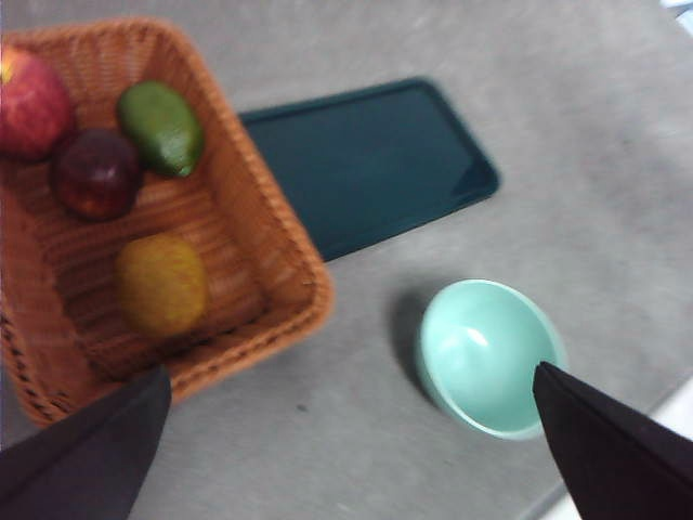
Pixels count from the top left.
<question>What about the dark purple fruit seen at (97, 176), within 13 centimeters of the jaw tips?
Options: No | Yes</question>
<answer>No</answer>
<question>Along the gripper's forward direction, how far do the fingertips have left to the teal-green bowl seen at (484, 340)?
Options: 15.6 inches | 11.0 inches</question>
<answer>11.0 inches</answer>
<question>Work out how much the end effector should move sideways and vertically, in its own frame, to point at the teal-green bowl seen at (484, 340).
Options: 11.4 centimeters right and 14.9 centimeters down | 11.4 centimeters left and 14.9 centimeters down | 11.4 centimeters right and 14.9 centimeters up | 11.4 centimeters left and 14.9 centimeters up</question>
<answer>11.4 centimeters right and 14.9 centimeters down</answer>
